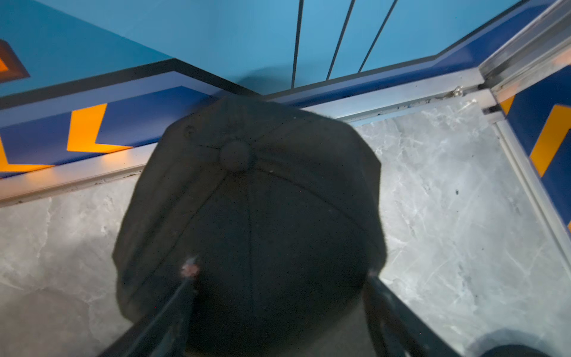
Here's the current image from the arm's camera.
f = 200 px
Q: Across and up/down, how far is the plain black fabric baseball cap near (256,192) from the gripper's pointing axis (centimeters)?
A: 1.1 centimeters to the left, 4.2 centimeters up
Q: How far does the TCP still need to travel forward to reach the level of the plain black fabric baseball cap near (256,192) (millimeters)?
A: 13 millimeters
